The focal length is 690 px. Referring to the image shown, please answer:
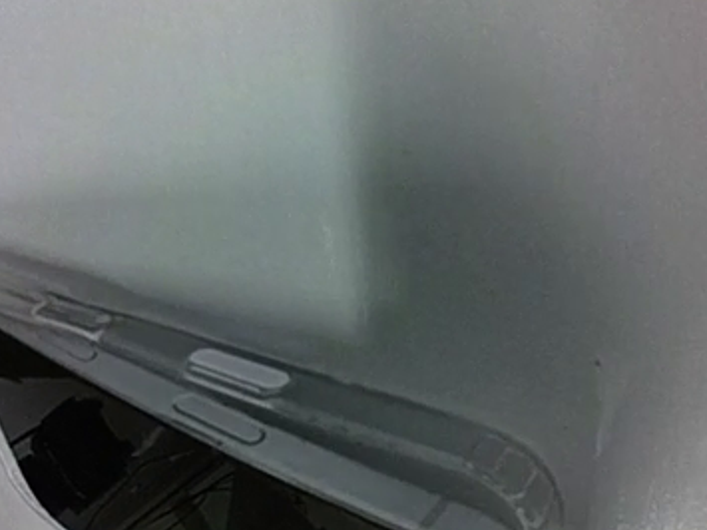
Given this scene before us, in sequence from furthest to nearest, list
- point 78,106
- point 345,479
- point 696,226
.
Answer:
point 78,106 > point 345,479 > point 696,226

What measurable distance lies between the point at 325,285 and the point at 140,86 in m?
0.043

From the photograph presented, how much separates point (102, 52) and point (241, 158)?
0.107 ft

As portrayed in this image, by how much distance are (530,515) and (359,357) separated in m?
0.034

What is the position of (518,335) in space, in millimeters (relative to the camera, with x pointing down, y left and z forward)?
(9, -21, 85)

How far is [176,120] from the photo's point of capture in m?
0.101

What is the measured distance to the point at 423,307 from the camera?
0.091 metres

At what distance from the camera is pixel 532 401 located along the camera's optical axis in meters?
0.087

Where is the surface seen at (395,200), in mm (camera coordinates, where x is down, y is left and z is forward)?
(-8, -5, 87)

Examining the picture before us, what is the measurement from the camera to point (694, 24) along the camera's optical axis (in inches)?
2.36

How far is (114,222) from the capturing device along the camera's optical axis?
0.119 m

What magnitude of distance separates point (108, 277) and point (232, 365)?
35 millimetres

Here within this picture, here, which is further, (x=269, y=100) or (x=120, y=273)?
(x=120, y=273)

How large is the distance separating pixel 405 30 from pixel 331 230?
0.029 meters

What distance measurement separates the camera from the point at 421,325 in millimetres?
92

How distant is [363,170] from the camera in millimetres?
87

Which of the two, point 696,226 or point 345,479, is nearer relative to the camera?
point 696,226

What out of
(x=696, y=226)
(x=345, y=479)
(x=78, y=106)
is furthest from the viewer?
(x=78, y=106)

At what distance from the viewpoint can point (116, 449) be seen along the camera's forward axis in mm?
129

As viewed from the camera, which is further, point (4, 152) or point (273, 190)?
point (4, 152)

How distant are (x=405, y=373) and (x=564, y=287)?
2.8 centimetres

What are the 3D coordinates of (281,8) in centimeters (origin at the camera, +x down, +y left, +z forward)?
(-3.3, 1.0, 8.4)

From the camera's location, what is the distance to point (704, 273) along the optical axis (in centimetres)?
6.9
